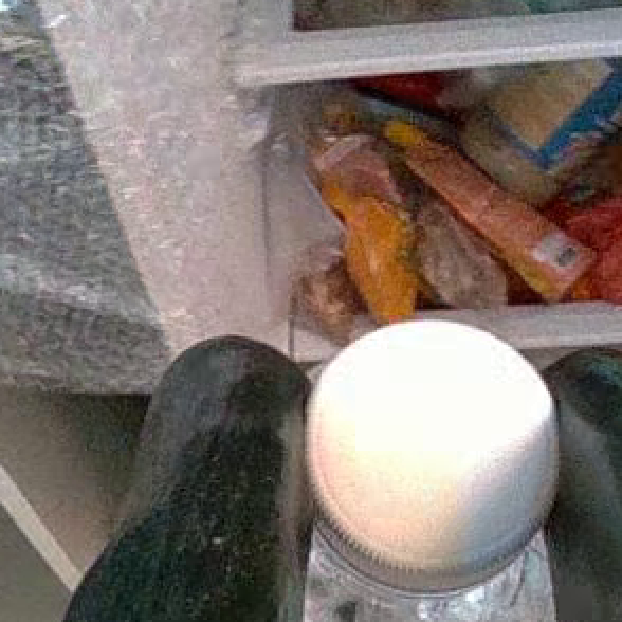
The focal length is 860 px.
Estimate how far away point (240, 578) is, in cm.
6.2
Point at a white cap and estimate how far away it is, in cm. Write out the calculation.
Pixel: (432, 432)
Endpoints: (432, 322), (432, 589)
Size in pixels = 589 - 322 = 267 px
Real size ≈ 2.8 cm
Depth = focal length · real size / size in pixels = 860 · 2.8 / 267 = 9.0 cm
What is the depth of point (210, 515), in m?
0.065
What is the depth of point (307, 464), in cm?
8.5
